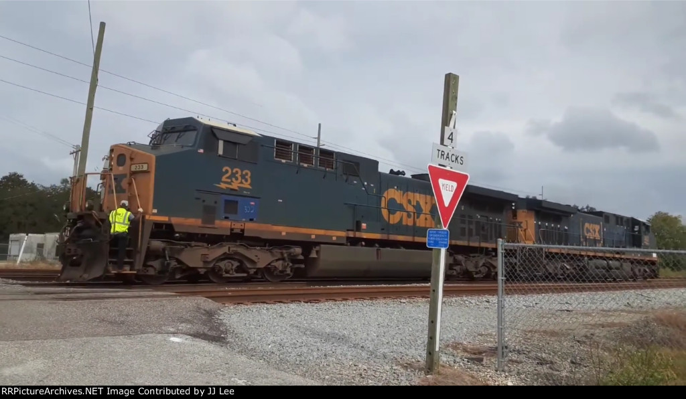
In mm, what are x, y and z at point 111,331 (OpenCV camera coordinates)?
(-2859, 1634, 6270)

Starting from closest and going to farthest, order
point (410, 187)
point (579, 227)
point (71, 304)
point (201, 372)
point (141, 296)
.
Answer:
1. point (201, 372)
2. point (71, 304)
3. point (141, 296)
4. point (410, 187)
5. point (579, 227)

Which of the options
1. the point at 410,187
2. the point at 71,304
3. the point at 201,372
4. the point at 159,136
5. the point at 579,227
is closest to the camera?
the point at 201,372

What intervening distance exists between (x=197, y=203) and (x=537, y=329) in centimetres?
747

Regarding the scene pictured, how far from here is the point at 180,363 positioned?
16.7 ft

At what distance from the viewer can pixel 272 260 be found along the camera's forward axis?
12.8 metres

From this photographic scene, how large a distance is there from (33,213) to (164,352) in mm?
47907

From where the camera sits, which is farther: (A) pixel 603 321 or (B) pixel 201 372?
(A) pixel 603 321

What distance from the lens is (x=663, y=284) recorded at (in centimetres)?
933

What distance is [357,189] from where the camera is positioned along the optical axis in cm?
1509

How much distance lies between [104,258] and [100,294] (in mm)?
1256

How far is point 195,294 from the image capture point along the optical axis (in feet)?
32.7

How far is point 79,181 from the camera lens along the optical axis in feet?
38.9

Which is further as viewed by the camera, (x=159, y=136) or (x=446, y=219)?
(x=159, y=136)

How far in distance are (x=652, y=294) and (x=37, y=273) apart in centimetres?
1741

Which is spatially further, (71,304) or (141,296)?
(141,296)

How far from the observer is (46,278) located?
12672 millimetres

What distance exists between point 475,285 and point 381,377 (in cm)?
1041

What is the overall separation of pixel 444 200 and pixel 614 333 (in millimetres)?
4405

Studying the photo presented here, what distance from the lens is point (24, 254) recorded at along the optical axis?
27.8 metres

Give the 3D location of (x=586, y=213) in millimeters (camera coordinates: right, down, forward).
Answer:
(12400, 733, 25844)

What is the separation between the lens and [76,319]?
22.0 feet

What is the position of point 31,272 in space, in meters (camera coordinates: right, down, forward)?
(-9.13, 2.13, 14.86)
